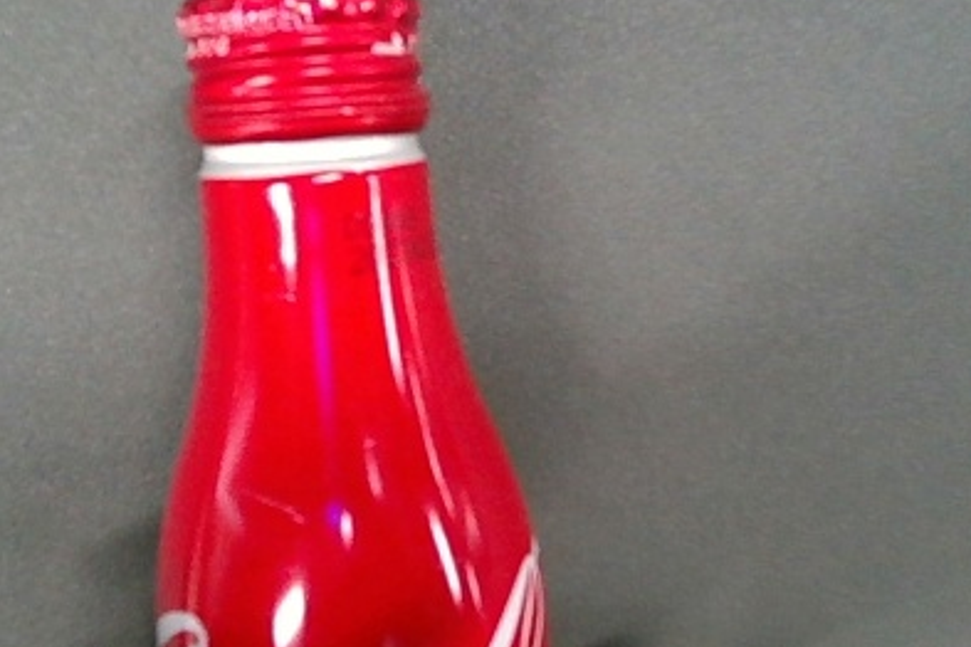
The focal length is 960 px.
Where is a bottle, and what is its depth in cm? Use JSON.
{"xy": [357, 645], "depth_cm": 11.0}
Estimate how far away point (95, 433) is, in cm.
14.4
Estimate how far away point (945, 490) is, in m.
0.163
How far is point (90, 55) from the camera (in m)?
0.132
